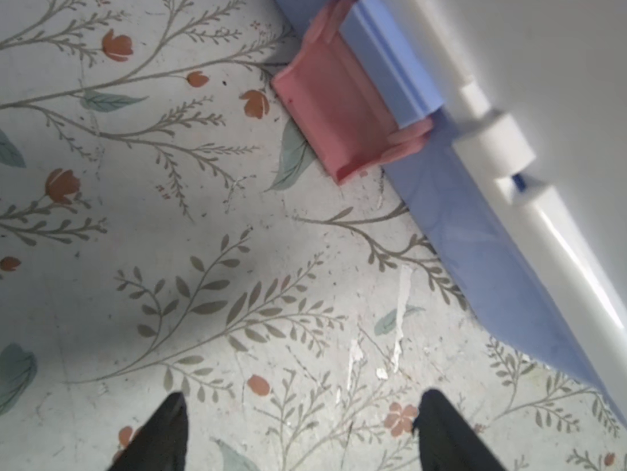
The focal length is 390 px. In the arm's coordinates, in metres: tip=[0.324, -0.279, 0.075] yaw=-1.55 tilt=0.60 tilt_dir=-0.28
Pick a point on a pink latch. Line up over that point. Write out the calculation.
Pink latch: at (327, 92)
Where the gripper would land: (268, 346)
Gap right in the picture ≈ 0.017 m
Gap up in the picture ≈ 0.088 m
Picture right, in the arm's axes = (cos(yaw), sin(yaw)) = (cos(-1.55), sin(-1.55)) = (0.021, -1.000)
Picture up, in the arm's axes = (-sin(yaw), cos(yaw)) = (1.000, 0.021)
Move = gap right × picture right + gap up × picture up = 0.017 × (0.021, -1.000) + 0.088 × (1.000, 0.021) = (0.088, -0.015) m
New position = tip + move = (0.324, -0.279) + (0.088, -0.015) = (0.412, -0.294) m
Length of the move = √(0.088² + (-0.015)²) = 0.089 m
Already lined up (within 0.02 m)? 0.089 ≥ 0.02, so no
